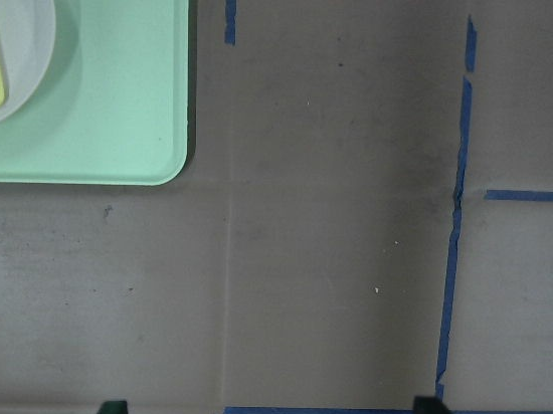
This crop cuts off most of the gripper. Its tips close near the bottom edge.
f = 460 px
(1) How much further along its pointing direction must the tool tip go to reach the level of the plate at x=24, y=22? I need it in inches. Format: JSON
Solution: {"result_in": 11.9}
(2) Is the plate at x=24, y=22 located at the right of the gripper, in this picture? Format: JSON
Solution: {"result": false}
